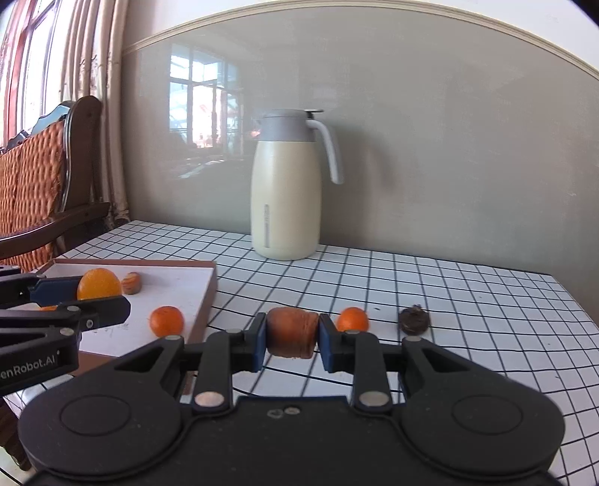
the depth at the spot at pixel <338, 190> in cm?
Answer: The camera depth at the spot at pixel <338, 190> is 59.3 cm.
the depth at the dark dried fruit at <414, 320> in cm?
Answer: The camera depth at the dark dried fruit at <414, 320> is 32.4 cm.
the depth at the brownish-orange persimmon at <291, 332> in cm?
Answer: The camera depth at the brownish-orange persimmon at <291, 332> is 12.6 cm.
